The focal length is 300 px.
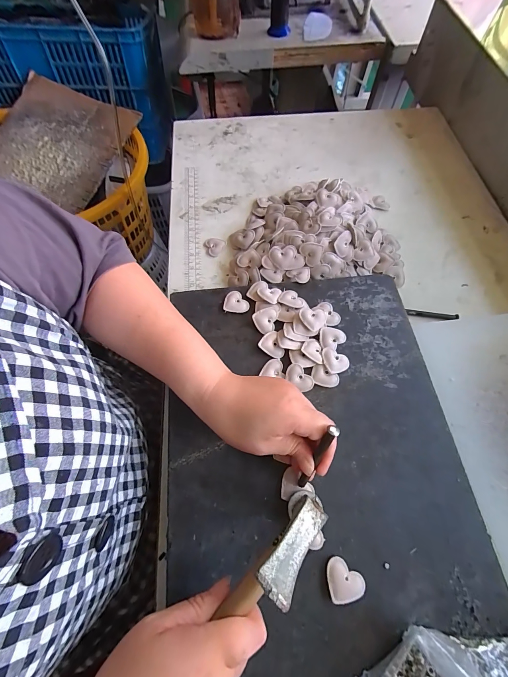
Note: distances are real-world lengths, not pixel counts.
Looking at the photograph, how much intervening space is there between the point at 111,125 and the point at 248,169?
1.740 ft

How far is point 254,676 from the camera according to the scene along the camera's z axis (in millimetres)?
237

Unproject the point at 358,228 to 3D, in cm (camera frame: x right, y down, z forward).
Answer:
(15.0, -15.7, 42.9)

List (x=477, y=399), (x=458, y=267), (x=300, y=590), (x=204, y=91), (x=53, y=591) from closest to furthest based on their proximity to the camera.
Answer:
(x=53, y=591)
(x=300, y=590)
(x=477, y=399)
(x=458, y=267)
(x=204, y=91)

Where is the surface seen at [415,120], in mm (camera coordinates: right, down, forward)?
(320, -434, 595)

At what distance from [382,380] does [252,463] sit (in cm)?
17.3

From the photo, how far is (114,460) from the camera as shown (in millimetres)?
231

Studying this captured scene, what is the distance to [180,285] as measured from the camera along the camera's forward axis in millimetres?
437

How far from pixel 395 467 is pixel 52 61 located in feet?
4.125

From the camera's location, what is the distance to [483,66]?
482mm

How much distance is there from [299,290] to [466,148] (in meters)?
0.489

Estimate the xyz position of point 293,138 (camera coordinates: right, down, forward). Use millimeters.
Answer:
(77, -389, 582)

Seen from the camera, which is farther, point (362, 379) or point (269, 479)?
point (362, 379)

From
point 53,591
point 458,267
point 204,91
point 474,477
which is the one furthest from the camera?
point 204,91

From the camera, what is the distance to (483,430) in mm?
321

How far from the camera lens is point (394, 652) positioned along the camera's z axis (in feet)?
0.779

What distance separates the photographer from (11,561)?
149 mm

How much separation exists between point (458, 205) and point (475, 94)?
215 millimetres

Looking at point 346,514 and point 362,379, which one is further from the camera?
point 362,379

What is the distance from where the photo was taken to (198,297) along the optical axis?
39.2 centimetres

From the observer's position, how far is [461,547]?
27.5cm

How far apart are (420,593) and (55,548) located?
0.291 meters

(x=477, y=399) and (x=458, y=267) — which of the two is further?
(x=458, y=267)
